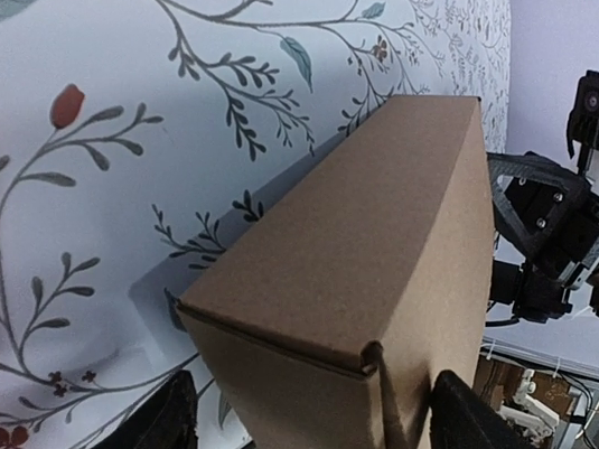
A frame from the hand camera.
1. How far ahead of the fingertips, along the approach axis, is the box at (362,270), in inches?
roughly 0.4 in
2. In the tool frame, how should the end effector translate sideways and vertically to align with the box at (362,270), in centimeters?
right 1.1 cm; up 3.5 cm
